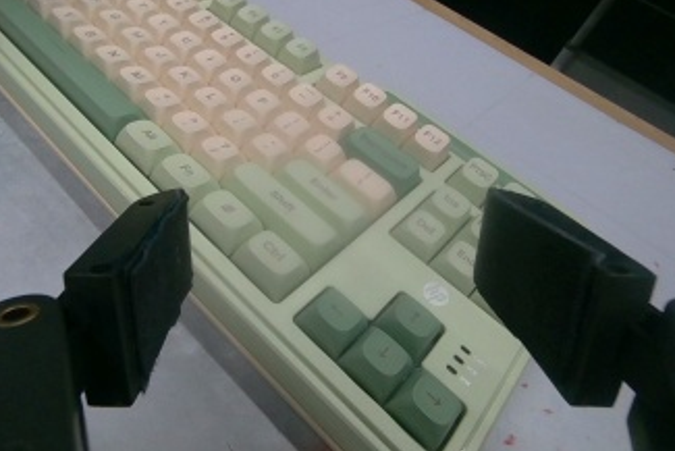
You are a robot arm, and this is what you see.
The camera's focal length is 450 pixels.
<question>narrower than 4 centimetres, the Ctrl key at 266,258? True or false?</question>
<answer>true</answer>
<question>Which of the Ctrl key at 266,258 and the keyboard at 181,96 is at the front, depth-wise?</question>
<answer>the Ctrl key</answer>
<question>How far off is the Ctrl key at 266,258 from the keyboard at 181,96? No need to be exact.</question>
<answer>9 centimetres</answer>
